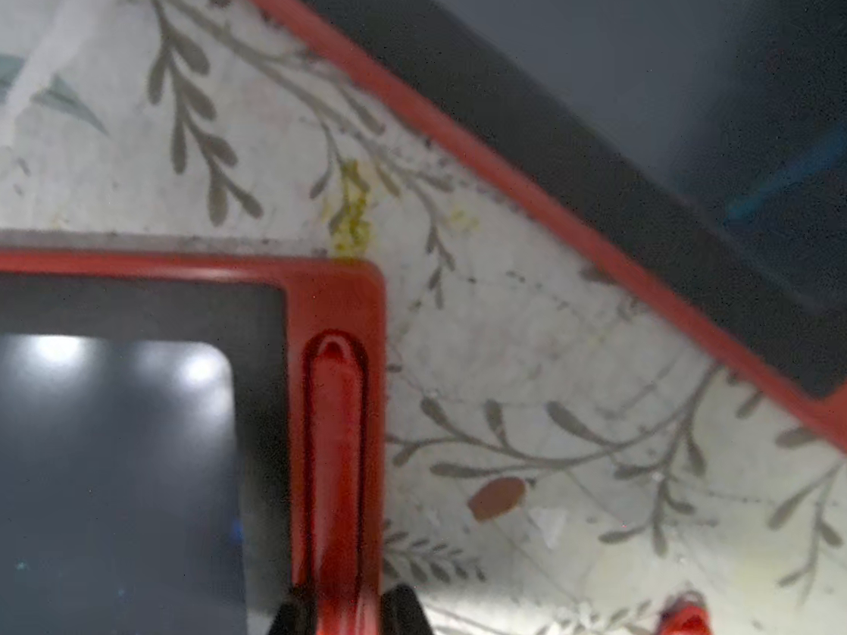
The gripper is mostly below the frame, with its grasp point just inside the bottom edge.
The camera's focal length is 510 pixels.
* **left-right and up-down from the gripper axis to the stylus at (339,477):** Left 0cm, up 3cm.
